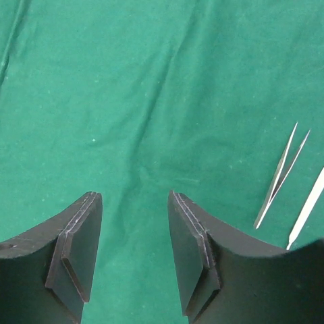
**Q: how far are the fingertips from the flat slim steel instrument at <311, 203>?
A) 58 centimeters
B) 27 centimeters**
B

